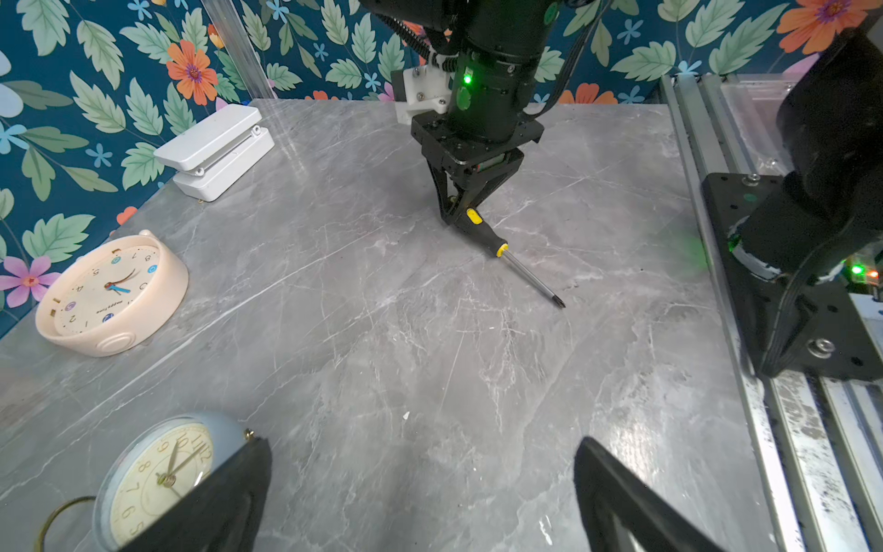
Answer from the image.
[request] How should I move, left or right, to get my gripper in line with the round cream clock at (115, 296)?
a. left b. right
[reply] a.
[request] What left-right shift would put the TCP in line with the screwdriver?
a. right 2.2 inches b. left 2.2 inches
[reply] a.
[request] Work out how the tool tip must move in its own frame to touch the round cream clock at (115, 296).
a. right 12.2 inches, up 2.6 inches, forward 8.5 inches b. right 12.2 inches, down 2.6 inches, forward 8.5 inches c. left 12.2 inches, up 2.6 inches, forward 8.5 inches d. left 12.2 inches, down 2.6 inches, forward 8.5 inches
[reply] d.
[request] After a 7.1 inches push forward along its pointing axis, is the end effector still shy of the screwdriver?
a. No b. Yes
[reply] b.
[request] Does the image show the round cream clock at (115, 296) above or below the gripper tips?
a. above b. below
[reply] a.
